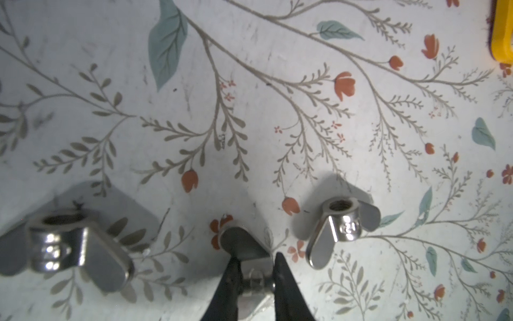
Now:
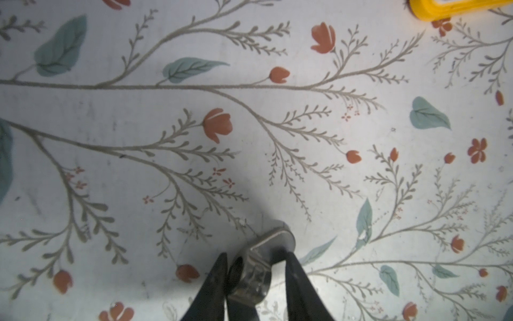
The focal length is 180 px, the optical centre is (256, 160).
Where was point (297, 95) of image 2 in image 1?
[404, 84]
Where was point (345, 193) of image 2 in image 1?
[418, 176]
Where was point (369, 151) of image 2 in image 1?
[440, 148]
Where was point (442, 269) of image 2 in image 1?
[467, 263]
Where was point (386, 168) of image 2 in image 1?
[448, 166]
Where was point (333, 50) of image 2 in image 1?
[435, 59]
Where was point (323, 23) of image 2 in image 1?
[433, 35]
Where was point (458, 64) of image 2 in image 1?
[509, 102]
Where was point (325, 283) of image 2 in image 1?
[387, 248]
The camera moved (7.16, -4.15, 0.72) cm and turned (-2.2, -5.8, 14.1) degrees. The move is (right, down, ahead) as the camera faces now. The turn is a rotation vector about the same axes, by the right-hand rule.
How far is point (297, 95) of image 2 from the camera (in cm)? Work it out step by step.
Match in image 1: (404, 84)
Lens distortion: small
With the camera's turn undone = (404, 84) rotated by (2.2, 5.8, -14.1) degrees = (414, 28)
Parallax in x = 414 − 297 = 117 px
Pixels from centre = 414 − 256 = 158 px
Depth = (focal length × move right − pixels from centre × move ahead) ÷ parallax = (180 × 7.16 − 158 × 0.72) ÷ 117 = (1288.8 − 113.76) ÷ 117 = 1175.04 ÷ 117 = 10.0 cm
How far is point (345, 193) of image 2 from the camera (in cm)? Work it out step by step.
Match in image 1: (418, 176)
Lens distortion: small
With the camera's turn undone = (418, 176) rotated by (2.2, 5.8, -14.1) degrees = (453, 124)
Parallax in x = 453 − 345 = 108 px
Pixels from centre = 453 − 256 = 197 px
Depth = (focal length × move right − pixels from centre × move ahead) ÷ parallax = (180 × 7.16 − 197 × 0.72) ÷ 108 = (1288.8 − 141.84) ÷ 108 = 1146.96 ÷ 108 = 10.6 cm
